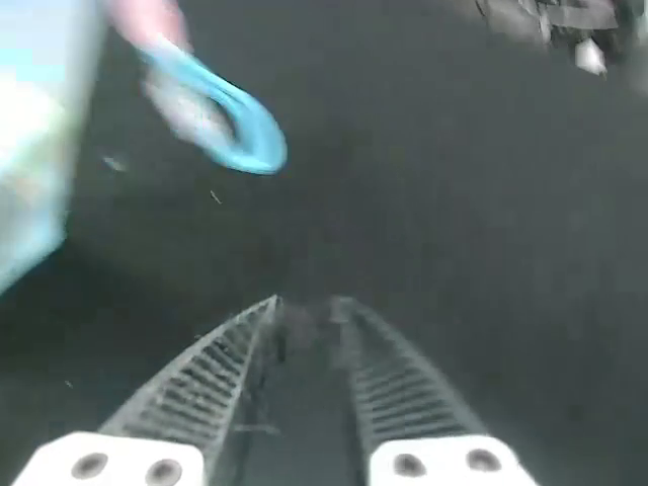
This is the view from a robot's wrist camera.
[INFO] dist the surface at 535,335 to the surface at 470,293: 0.050 metres.
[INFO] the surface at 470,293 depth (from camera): 0.313 metres.
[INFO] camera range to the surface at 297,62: 0.356 metres.
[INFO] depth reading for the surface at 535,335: 0.309 metres.
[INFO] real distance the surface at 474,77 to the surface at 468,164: 0.079 metres.
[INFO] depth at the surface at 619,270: 0.330 metres.
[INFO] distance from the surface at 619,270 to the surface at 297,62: 0.282 metres.
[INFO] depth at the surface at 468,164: 0.344 metres.
